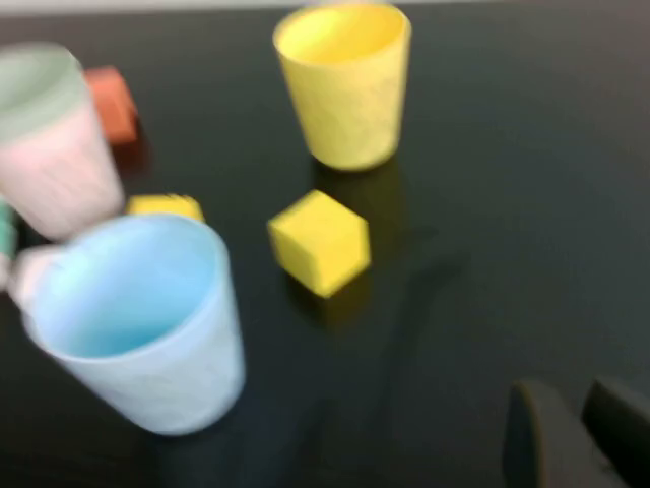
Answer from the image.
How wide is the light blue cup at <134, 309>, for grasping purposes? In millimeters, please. 96
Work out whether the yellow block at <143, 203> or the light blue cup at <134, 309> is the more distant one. yellow block
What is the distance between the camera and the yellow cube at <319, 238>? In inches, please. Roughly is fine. 12
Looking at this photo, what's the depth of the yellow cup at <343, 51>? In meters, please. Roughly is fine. 0.39
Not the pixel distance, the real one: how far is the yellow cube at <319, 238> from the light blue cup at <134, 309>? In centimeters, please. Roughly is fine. 9
